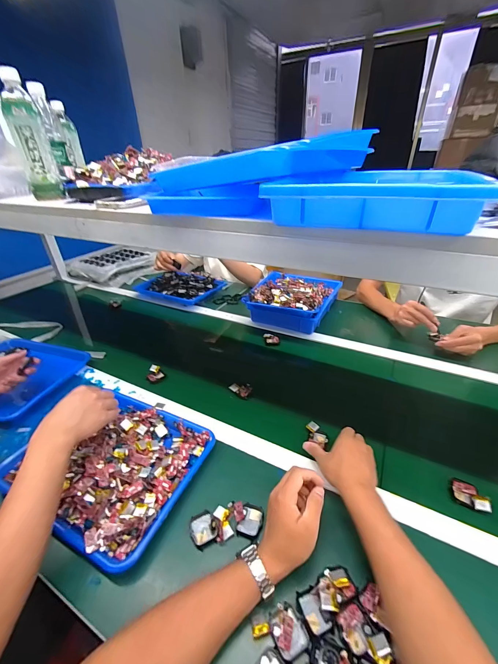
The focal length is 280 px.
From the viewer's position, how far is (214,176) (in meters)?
0.45

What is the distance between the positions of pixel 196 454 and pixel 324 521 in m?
0.24

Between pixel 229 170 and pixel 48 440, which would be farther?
pixel 229 170

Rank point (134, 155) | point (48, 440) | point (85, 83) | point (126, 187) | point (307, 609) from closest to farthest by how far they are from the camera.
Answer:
point (307, 609) < point (48, 440) < point (126, 187) < point (134, 155) < point (85, 83)

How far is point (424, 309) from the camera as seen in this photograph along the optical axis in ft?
2.56

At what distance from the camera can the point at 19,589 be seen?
0.32m

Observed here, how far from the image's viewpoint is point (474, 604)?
382 mm

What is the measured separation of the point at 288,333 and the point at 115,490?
585 mm

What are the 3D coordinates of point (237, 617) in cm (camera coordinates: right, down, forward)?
(-1.3, 33.3, 32.9)

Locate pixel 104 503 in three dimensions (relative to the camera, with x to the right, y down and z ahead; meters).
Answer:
(-0.230, 0.272, 0.448)

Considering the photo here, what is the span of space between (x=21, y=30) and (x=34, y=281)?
3.980 ft

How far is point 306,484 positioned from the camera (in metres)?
0.41

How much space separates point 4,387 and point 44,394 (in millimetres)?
88

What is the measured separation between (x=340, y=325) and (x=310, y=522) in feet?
2.13

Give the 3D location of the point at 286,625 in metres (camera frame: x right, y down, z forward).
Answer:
(0.045, 0.349, 0.335)

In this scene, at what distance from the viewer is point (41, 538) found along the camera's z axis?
1.156ft

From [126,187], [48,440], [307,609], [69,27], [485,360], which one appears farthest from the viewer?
[69,27]

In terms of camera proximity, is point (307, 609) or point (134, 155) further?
point (134, 155)

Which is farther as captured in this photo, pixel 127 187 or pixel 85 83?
pixel 85 83

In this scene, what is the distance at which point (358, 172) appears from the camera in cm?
47.6

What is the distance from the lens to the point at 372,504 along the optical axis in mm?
378

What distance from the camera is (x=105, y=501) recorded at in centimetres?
44.9

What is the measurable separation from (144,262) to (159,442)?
40.71 inches
